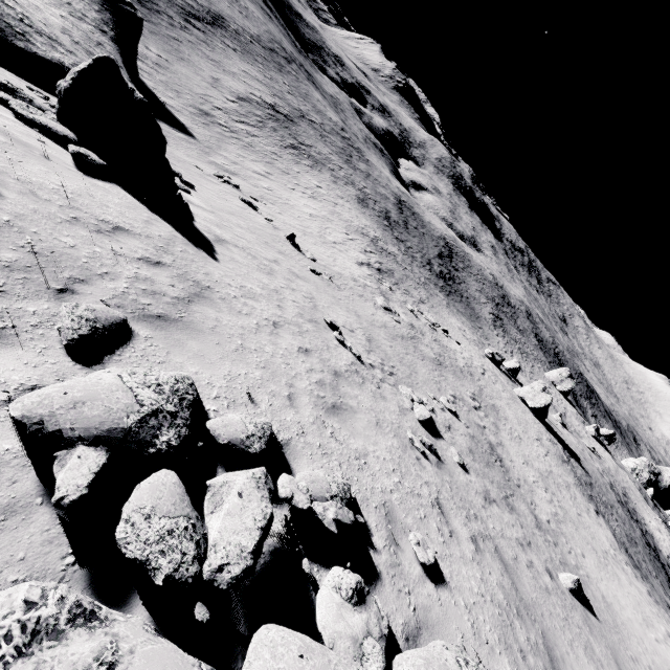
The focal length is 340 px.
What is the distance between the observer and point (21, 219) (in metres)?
5.41

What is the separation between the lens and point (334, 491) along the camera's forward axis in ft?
16.0

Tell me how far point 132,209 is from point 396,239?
49026 millimetres

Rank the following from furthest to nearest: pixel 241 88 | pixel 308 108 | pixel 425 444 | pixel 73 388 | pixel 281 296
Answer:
pixel 308 108 > pixel 241 88 > pixel 281 296 > pixel 425 444 > pixel 73 388

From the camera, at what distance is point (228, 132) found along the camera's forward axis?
3516 cm

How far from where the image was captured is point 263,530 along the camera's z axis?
3404mm

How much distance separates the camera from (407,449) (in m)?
8.77

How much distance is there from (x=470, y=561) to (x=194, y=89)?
47.6 metres

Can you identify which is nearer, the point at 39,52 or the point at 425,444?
the point at 425,444

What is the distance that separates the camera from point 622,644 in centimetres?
935

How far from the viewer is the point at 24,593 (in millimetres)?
2148

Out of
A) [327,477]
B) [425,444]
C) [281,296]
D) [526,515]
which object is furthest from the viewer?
[526,515]

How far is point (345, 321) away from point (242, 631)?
11751mm

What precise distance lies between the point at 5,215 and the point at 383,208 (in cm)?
5906

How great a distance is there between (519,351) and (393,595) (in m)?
79.9

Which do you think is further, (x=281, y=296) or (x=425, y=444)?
(x=281, y=296)

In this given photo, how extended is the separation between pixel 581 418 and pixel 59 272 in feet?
284

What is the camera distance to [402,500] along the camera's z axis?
254 inches

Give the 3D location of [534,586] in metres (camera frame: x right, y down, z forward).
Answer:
(4.76, 6.01, 8.00)

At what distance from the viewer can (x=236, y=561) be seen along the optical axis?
120 inches

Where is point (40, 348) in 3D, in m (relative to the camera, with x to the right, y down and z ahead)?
(-3.55, 0.16, 4.04)

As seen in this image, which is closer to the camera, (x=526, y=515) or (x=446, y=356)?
(x=526, y=515)

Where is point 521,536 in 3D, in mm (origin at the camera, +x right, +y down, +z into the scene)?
(5609, 6049, 10055)
